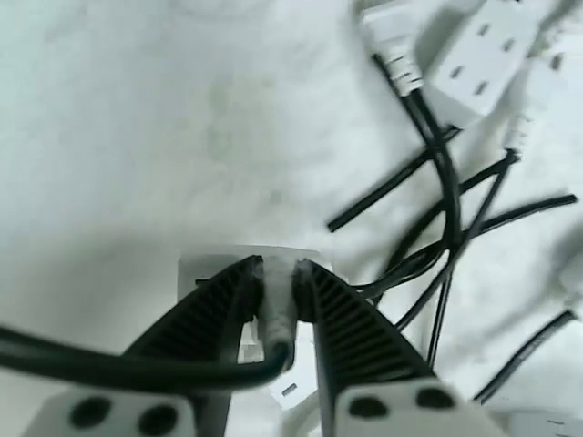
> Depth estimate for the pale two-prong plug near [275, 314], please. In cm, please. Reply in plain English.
Approximately 12.1 cm.
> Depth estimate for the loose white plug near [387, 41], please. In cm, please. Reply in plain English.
Approximately 18.3 cm.
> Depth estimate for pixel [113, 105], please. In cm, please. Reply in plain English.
Approximately 18.6 cm.
